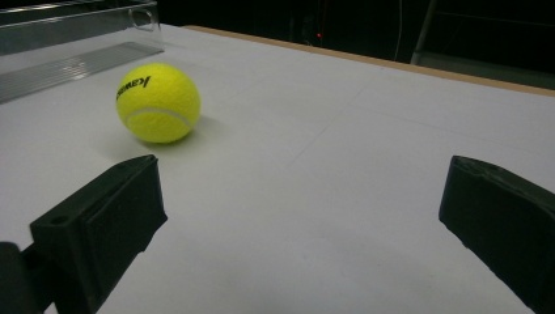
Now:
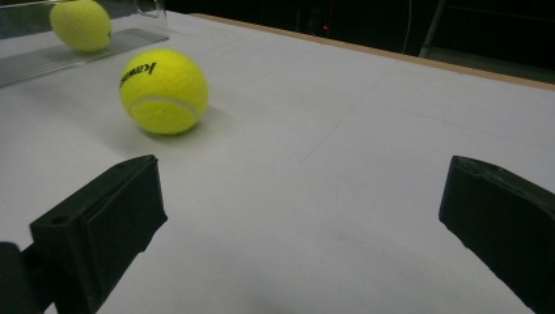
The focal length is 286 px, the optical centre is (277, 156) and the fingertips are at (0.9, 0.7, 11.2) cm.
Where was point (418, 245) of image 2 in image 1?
[407, 245]
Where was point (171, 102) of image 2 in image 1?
[165, 113]
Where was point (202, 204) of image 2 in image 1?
[195, 208]
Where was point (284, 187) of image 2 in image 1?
[273, 191]
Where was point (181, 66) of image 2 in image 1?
[174, 79]
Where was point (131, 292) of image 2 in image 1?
[130, 292]
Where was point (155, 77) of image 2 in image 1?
[149, 90]
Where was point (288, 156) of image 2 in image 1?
[276, 161]
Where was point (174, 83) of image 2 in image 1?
[167, 95]
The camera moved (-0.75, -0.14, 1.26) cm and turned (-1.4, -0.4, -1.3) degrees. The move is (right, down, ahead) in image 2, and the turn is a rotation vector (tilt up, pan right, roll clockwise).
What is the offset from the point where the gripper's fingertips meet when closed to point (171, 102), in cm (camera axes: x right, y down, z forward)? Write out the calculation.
Same point in image 1: (165, 113)
Lens distortion: small
Without the rotation = (165, 113) rotated by (1.4, 0.4, 1.3) degrees = (168, 103)
Parallax in x = 168 − 171 = -3 px, too small to triangulate
Estimated depth ≈ 20.3 cm
Right of the camera = (x − centre x) × depth ÷ focal length = (171 − 277) × 20.3 ÷ 286 = -7.5 cm
Down from the camera = (y − centre y) × depth ÷ focal length = (102 − 156) × 20.3 ÷ 286 = -3.8 cm
Offset = (right, down, depth) − fingertips = (-7.5, -3.8, 20.3) − (0.9, 0.7, 11.2) = (-8.4, -4.5, 9.1) cm
Between the fingers? no
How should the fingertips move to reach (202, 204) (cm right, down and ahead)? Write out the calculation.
Same point in image 1: (195, 208)
Lens distortion: small
Without the rotation = (195, 208) rotated by (1.4, 0.4, 1.3) degrees = (196, 199)
Parallax in x = 196 − 202 = -6 px, too small to triangulate
Estimated depth ≈ 17.7 cm
Right of the camera = (x − centre x) × depth ÷ focal length = (202 − 277) × 17.7 ÷ 286 = -4.6 cm
Down from the camera = (y − centre y) × depth ÷ focal length = (204 − 156) × 17.7 ÷ 286 = 3.0 cm
Offset = (right, down, depth) − fingertips = (-4.6, 3.0, 17.7) − (0.9, 0.7, 11.2) = (-5.5, 2.3, 6.5) cm
Between the fingers? no
